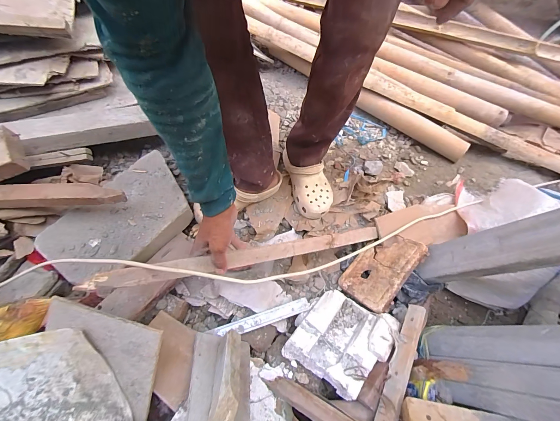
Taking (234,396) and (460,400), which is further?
(460,400)

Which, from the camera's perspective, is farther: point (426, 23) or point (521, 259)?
point (426, 23)

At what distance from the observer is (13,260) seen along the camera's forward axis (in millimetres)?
567

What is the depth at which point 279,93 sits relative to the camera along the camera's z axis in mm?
958

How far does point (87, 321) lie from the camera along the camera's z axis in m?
0.427

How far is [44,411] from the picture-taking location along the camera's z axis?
0.450m

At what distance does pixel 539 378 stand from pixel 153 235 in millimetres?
701

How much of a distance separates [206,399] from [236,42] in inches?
23.31

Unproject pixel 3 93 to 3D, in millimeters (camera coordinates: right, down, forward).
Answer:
(-661, -279, 648)

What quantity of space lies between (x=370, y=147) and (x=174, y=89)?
0.734 meters

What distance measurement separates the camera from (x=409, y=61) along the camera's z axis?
102.4cm

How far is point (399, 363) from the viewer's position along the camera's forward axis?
488 millimetres

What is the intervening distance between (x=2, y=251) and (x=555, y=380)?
0.986 m

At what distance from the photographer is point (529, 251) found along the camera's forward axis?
41.9 centimetres

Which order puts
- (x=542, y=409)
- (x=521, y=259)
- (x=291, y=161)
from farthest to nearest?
(x=291, y=161) → (x=521, y=259) → (x=542, y=409)

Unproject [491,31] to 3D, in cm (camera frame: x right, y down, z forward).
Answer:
(85.5, -72.0, 109.5)

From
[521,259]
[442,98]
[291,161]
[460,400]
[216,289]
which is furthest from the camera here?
[442,98]

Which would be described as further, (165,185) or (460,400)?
(165,185)

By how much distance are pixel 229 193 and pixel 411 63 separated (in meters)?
0.969

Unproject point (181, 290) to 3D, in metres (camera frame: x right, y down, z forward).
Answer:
(-0.224, 0.183, 0.617)

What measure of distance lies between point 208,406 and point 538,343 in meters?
0.493

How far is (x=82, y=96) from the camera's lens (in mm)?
710

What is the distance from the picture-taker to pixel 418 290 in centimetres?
56.6
